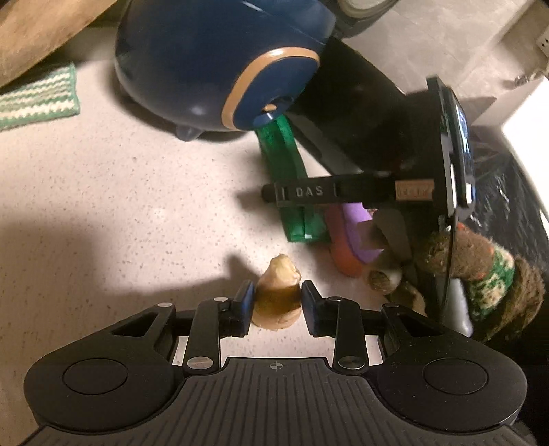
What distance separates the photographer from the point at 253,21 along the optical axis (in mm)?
150

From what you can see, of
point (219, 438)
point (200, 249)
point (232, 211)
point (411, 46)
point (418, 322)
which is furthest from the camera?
point (411, 46)

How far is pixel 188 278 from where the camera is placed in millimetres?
182

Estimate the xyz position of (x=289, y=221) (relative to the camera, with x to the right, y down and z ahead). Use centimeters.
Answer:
(1.5, -0.7, 26.6)

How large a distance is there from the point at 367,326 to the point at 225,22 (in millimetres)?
216

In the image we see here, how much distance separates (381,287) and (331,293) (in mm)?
80

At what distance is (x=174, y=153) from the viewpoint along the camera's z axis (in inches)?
9.56

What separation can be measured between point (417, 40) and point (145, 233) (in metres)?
0.72

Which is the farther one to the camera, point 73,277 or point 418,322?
point 73,277

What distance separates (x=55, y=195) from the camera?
145mm

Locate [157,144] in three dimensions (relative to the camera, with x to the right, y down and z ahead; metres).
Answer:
(-0.121, -0.086, 0.236)

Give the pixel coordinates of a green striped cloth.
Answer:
(38, 100)

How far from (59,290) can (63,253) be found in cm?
2.7

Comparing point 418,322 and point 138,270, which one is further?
point 138,270

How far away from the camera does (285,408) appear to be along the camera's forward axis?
1.78 inches

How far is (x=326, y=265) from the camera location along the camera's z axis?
0.912ft

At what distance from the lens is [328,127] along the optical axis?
36.1 cm

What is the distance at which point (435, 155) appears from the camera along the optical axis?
120 millimetres
